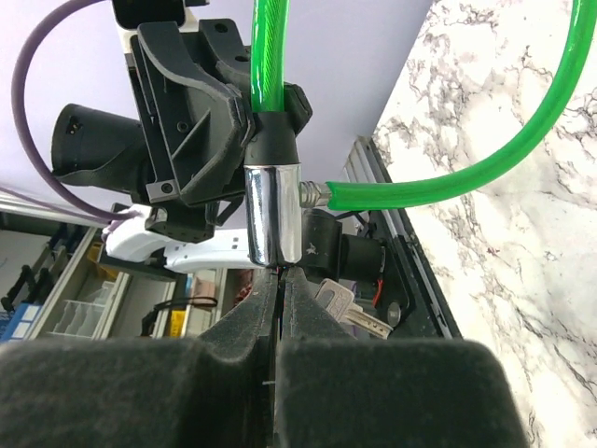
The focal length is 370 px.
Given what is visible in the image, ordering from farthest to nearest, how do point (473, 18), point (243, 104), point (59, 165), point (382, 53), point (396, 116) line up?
point (382, 53), point (396, 116), point (473, 18), point (59, 165), point (243, 104)

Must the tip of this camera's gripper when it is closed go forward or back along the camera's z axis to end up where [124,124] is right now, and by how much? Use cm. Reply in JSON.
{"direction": "forward", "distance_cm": 11.8}

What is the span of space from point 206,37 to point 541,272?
0.913 feet

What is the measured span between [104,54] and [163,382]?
0.68m

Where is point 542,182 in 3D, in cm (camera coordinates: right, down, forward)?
(18.9, -3.5, 28.3)

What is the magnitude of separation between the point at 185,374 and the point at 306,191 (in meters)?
0.11

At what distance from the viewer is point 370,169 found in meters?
0.62

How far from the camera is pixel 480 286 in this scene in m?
0.33

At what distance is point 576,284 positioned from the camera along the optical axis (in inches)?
9.56

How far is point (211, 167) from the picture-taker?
16.0cm

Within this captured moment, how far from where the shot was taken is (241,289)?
3.04 m

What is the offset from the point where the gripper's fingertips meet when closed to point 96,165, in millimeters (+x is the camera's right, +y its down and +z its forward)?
(-141, -63, 110)

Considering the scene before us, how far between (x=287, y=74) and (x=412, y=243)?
36.0cm

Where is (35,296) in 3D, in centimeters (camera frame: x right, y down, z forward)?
(-163.1, 42.8, 221.9)

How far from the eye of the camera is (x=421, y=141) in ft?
1.56

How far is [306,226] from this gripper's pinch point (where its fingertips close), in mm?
307

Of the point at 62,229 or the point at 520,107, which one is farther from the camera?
the point at 62,229

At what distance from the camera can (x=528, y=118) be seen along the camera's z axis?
1.010 feet

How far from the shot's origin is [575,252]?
247 mm

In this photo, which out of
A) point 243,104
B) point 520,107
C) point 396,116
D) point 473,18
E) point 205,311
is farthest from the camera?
point 205,311

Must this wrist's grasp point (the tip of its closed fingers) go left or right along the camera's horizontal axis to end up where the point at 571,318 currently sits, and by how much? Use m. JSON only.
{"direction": "right", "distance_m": 0.187}

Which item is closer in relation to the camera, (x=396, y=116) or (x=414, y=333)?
(x=414, y=333)

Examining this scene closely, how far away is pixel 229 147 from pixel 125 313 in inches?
97.68

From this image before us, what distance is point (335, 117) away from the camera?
0.67 m

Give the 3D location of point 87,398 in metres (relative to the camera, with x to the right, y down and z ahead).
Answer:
(-0.018, 0.014, 0.030)

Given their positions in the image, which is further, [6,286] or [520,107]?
[6,286]

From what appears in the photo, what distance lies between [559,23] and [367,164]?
358mm
